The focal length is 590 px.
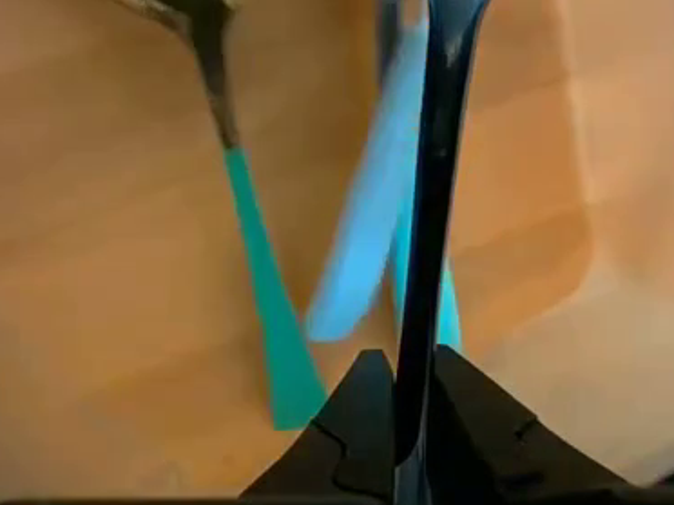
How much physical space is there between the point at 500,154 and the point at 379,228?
51 mm

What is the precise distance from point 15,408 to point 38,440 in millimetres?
15

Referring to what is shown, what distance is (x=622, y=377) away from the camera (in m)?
0.261

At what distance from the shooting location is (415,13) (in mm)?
130

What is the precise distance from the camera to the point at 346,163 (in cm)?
15.6

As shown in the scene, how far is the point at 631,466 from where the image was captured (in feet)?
1.023

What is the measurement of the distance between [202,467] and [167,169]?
11.1cm

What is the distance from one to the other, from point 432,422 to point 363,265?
73 millimetres

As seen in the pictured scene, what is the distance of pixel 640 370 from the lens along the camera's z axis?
26.3 centimetres

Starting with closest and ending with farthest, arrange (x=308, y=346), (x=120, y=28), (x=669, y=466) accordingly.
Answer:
(x=120, y=28)
(x=308, y=346)
(x=669, y=466)

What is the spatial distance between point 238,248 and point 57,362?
0.059 meters

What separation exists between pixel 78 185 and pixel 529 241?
5.44 inches

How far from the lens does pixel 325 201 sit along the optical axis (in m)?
0.160

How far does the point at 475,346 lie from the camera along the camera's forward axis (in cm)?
21.5

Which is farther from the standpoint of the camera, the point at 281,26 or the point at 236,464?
the point at 236,464

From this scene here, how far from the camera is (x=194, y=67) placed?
0.131 metres

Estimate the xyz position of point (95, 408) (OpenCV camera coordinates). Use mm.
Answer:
(-71, 46, 172)

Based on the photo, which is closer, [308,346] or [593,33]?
[593,33]

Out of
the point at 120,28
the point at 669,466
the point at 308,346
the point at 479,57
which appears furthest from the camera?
the point at 669,466

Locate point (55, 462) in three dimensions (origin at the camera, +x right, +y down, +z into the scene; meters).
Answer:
(-0.086, 0.064, 0.176)

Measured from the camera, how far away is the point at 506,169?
0.177 m

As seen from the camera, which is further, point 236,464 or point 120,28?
point 236,464

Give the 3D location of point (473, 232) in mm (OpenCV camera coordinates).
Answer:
(43, -6, 185)
